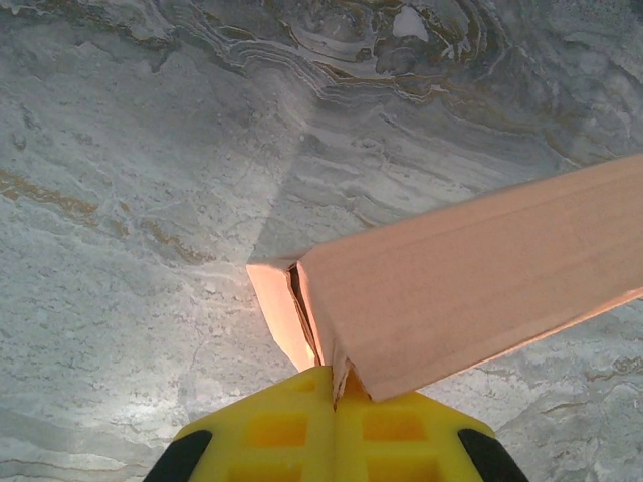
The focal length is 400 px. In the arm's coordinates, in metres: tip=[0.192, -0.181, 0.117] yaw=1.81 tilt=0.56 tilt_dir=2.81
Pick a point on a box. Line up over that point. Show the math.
Box: at (555, 246)
Going straight down, the gripper lands at: (265, 319)
Offset right in the picture ≈ 0.069 m
Offset up in the picture ≈ 0.034 m
Picture right, in the arm's axes = (cos(yaw), sin(yaw)) = (cos(1.81), sin(1.81)) = (-0.237, 0.972)
Picture up, in the arm's axes = (-sin(yaw), cos(yaw)) = (-0.972, -0.237)
Move = offset right × picture right + offset up × picture up = 0.069 × (-0.237, 0.972) + 0.034 × (-0.972, -0.237) = (-0.049, 0.059) m
Target = tip + move = (0.192, -0.181) + (-0.049, 0.059) = (0.143, -0.122) m
Distance to move = √((-0.049)² + 0.059²) = 0.077 m
Lined up to begin with (within 0.02 m)? 0.077 ≥ 0.02, so no
